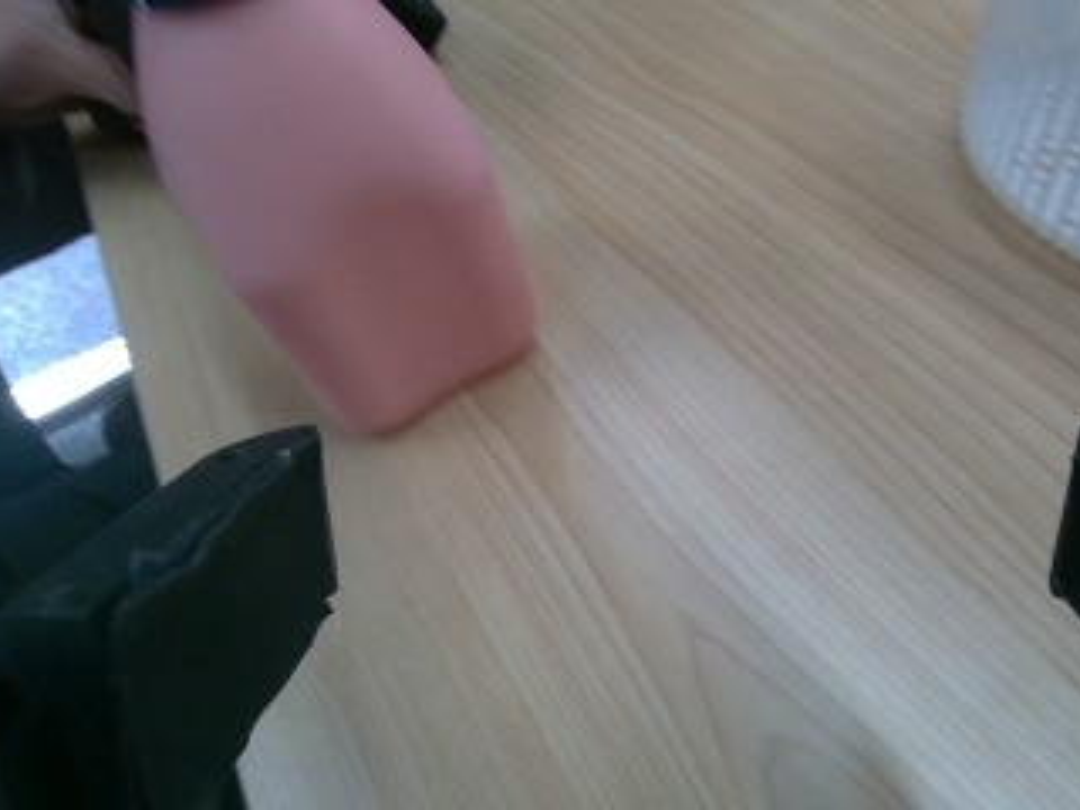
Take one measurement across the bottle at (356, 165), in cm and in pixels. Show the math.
Real span ≈ 6.0 cm
Opposite edges: (218, 254), (457, 101)
Apparent span = √((457 - 218)² + (254 - 101)²) = 284 px
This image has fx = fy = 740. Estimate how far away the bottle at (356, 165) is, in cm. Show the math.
Depth = focal length · real span / apparent span = 740 · 6.0 / 284 = 15.6 cm
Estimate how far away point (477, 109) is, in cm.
30.4
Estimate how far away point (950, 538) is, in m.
0.169
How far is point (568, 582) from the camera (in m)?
0.176
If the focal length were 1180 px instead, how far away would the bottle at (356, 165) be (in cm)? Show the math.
Depth = focal length · real span / apparent span = 1180 · 6.0 / 284 = 24.9 cm
